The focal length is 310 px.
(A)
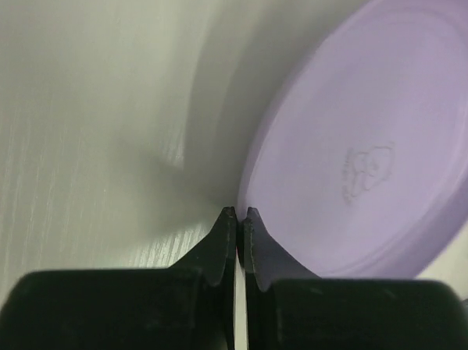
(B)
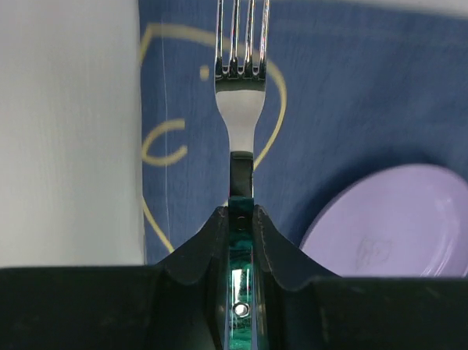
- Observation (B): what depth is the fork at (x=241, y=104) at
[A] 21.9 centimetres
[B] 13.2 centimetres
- [B]
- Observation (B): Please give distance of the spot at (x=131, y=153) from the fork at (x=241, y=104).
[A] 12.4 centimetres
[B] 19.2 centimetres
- [A]
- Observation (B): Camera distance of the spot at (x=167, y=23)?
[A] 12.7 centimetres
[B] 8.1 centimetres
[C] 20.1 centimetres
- [C]
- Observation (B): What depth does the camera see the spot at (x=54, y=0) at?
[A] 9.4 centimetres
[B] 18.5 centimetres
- [B]
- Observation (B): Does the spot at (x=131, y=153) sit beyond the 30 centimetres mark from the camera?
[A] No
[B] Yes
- [A]
